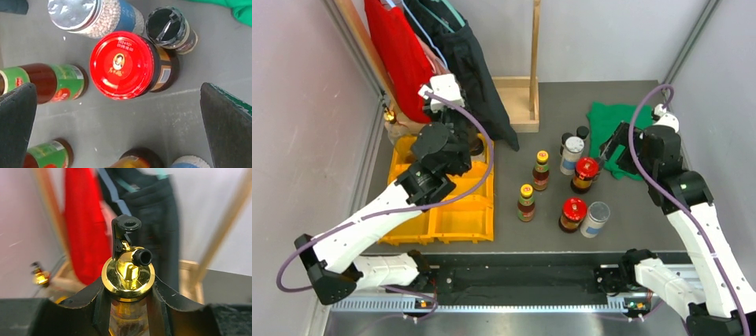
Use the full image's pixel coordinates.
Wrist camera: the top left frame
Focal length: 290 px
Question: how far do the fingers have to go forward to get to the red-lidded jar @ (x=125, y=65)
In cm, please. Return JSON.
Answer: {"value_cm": 8.3}

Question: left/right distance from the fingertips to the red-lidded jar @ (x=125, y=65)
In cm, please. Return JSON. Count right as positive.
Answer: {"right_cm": 0.4}

